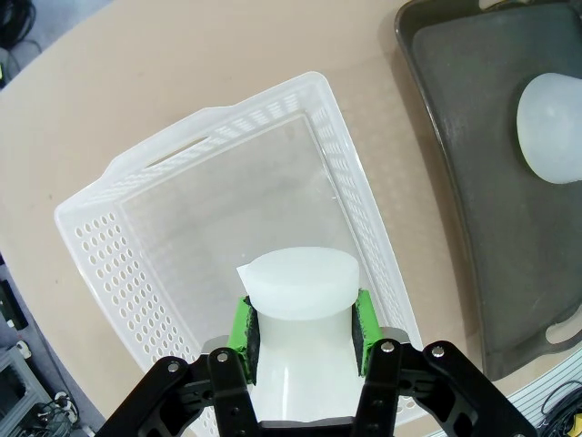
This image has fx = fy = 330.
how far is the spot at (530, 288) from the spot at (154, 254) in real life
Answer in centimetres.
distance from the spot at (154, 254) to the spot at (530, 288) is roughly 38.5 centimetres
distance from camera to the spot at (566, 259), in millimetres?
Relative to the camera, the spot at (566, 259) sits at a depth of 278 millimetres.
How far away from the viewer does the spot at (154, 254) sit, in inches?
From where the picture was taken, the spot at (154, 254) is about 11.1 inches away.
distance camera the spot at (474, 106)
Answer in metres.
Along the camera's viewing axis, the spot at (474, 106) is 0.240 metres out.
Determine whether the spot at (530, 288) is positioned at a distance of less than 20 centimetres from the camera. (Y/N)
N.
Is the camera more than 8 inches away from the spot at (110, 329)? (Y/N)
Y.
